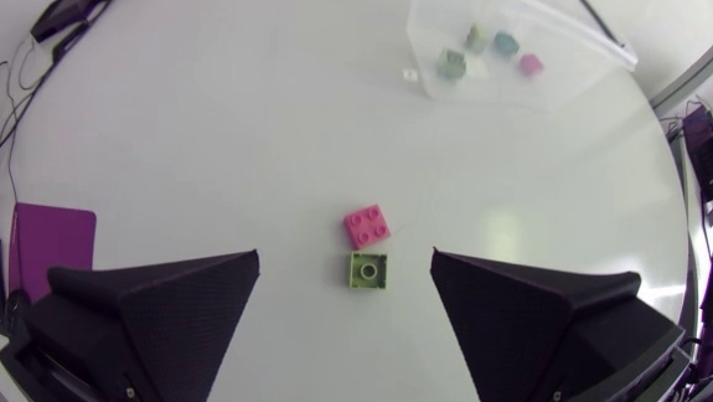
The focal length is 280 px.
How much extra distance from the camera does the spot at pixel (x=180, y=13) have compared with the spot at pixel (x=526, y=60)? Report lengths in centimetres.

About 6.1 centimeters.

Camera distance of the spot at pixel (x=305, y=143)? Report lengths in centimetres.

About 27.6 centimeters.

Quick one: depth of the spot at pixel (x=500, y=91)? Report lengths in centimetres.

About 33.7 centimeters.

So how far away from us is the spot at pixel (x=484, y=17) in this picture? Report lengths in centimetres.

About 19.0 centimeters.

